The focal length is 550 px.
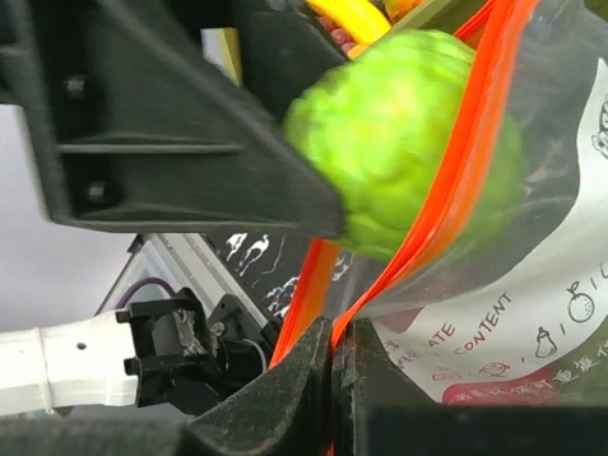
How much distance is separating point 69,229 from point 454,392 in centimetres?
65.5

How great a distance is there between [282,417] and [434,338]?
2.81 inches

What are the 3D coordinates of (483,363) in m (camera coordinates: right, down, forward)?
(0.051, 0.038, 0.149)

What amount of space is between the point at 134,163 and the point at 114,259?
65.0cm

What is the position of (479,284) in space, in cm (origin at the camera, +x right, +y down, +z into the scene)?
(4.4, 1.4, 13.3)

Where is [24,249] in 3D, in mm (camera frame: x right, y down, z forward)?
(-333, 27, 703)

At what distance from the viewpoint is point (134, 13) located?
144 millimetres

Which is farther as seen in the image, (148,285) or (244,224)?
(148,285)

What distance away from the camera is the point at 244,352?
52.0cm

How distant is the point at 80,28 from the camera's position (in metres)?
0.157

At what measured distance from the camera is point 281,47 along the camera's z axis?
214 mm

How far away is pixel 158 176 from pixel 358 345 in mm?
82

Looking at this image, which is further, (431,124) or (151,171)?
(151,171)

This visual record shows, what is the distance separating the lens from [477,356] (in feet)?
0.482

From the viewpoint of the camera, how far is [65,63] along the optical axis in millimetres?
155

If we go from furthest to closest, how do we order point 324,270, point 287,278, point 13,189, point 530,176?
point 13,189, point 287,278, point 324,270, point 530,176

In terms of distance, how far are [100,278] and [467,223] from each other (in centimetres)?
73.4

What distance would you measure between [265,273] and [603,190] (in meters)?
0.480

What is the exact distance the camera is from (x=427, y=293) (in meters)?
0.131

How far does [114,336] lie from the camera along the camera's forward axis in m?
0.443

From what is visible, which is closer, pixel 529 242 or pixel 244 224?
pixel 529 242

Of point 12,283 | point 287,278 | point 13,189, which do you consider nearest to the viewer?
point 287,278

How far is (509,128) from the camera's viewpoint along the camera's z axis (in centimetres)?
12.5
